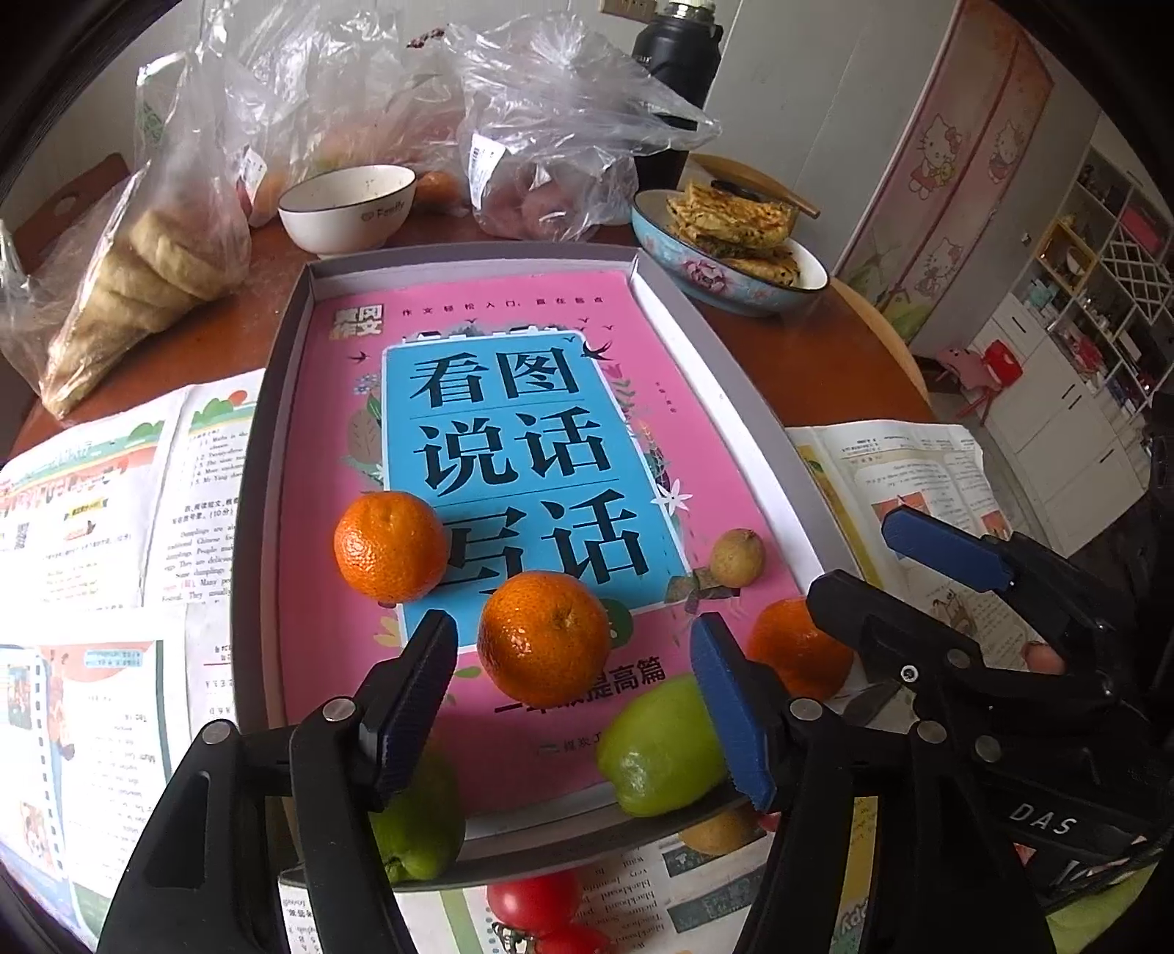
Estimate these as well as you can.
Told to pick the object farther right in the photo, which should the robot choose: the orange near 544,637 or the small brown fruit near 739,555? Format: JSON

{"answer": "the small brown fruit"}

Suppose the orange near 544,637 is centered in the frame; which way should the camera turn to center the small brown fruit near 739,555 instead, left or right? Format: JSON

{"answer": "right"}

